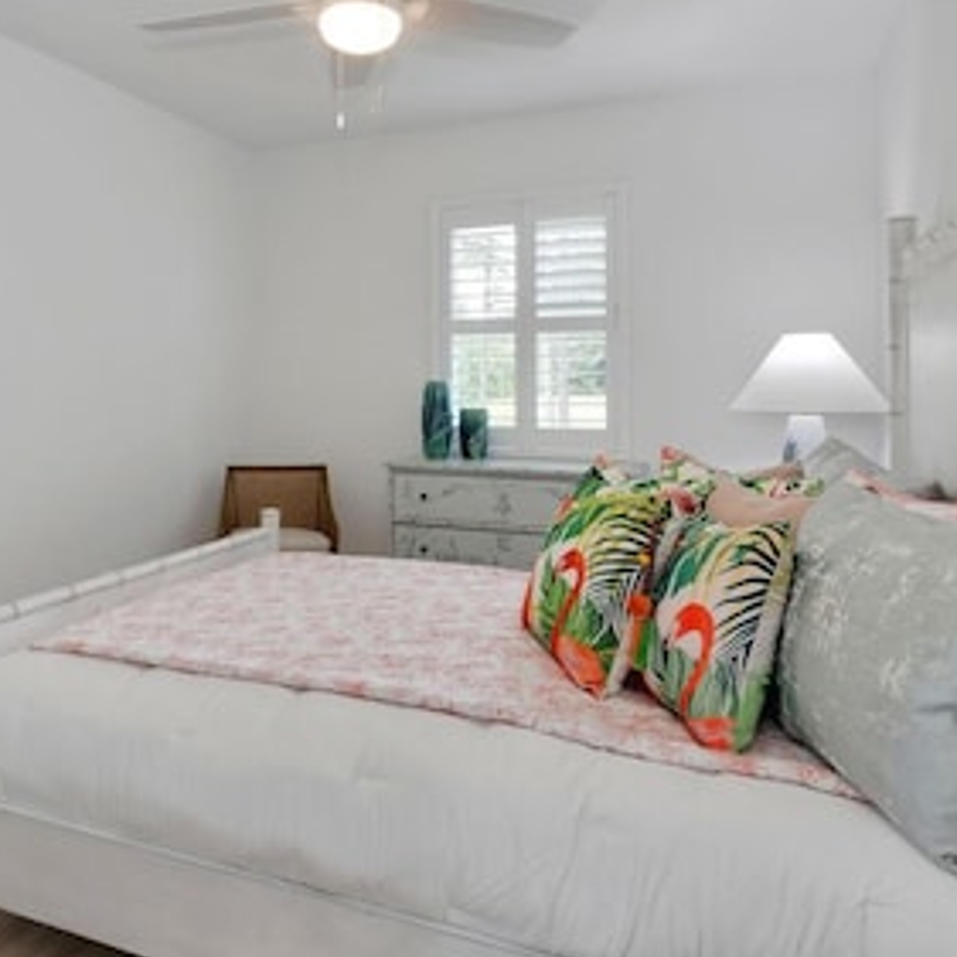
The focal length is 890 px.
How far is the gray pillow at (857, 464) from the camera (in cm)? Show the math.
Opposite edges: (804, 473), (907, 481)
Physical span ~ 26.8 cm
Apparent span = sqrt((907 - 804)**2 + (481 - 473)**2) = 103 px
Depth = focal length * physical span / apparent span = 890 * 26.8 / 103 = 231.6 cm
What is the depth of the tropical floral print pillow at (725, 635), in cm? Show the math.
Opposite edges: (751, 524), (709, 748)
Physical span ~ 39.3 cm
Apparent span = sqrt((751 - 709)**2 + (748 - 524)**2) = 228 px
Depth = focal length * physical span / apparent span = 890 * 39.3 / 228 = 153.4 cm
